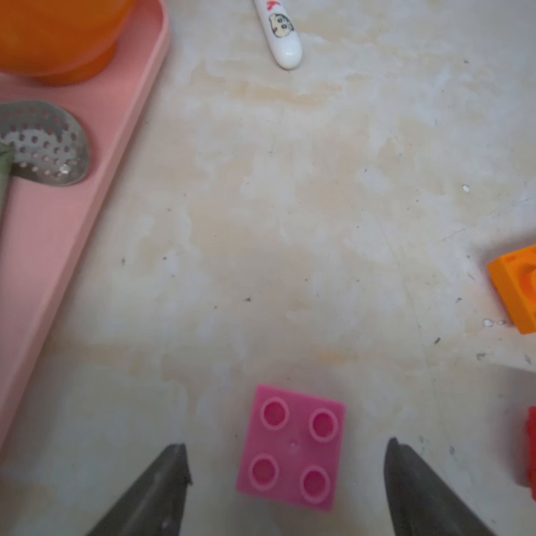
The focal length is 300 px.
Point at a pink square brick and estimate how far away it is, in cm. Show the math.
Position in the image: (290, 456)
Opposite edges: (246, 438), (339, 457)
Size in the image = √((339 - 246)² + (457 - 438)²) = 95 px
True size ≈ 3.1 cm
Distance from the camera = focal length · true size / size in the image = 300 · 3.1 / 95 = 9.8 cm
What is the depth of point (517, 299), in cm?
12.2
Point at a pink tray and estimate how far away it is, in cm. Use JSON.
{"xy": [49, 216], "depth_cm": 13.1}
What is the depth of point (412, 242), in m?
0.139
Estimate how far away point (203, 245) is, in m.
0.134
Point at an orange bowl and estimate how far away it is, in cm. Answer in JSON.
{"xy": [46, 39], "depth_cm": 11.6}
